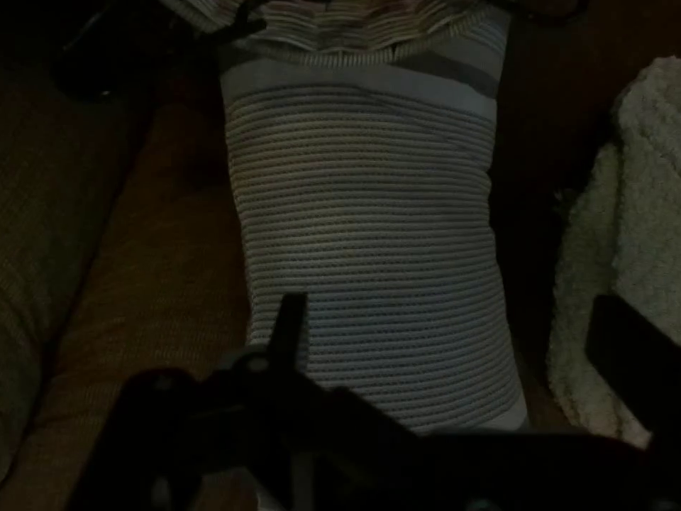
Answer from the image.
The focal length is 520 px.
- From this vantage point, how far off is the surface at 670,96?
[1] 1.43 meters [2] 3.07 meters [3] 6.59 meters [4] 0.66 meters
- [4] 0.66 meters
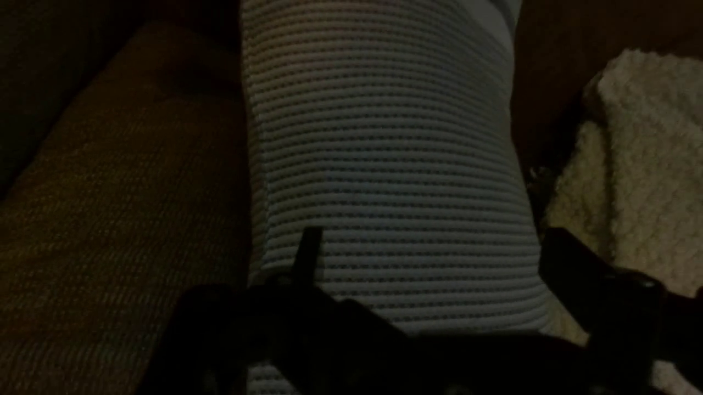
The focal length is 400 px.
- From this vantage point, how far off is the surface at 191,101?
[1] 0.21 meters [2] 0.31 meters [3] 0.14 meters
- [2] 0.31 meters
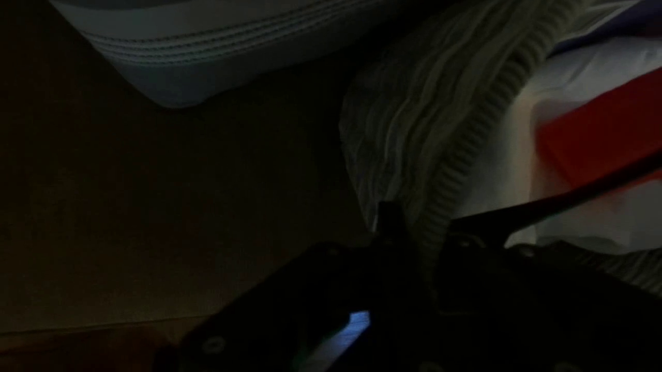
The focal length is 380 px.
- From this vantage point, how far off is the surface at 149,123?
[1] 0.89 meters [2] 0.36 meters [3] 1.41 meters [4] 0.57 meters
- [2] 0.36 meters
